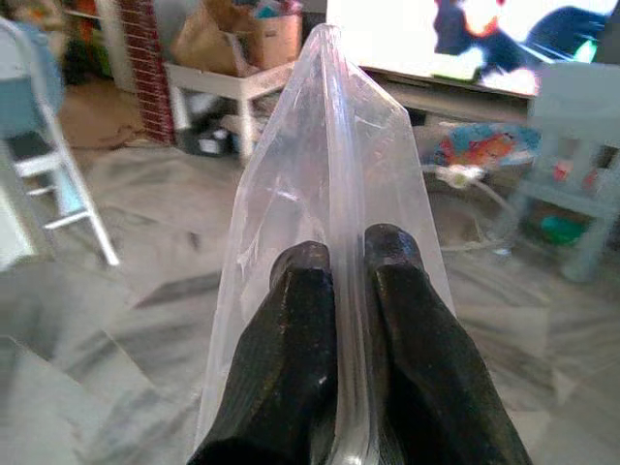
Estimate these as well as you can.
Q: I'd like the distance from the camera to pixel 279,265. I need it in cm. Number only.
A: 8.2
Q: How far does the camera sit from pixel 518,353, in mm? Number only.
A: 1011
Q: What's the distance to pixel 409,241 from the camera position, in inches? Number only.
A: 3.5
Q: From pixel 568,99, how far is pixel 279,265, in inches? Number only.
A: 47.8
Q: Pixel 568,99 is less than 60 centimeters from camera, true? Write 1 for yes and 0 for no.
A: 0
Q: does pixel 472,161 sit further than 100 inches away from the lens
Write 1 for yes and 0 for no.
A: 0
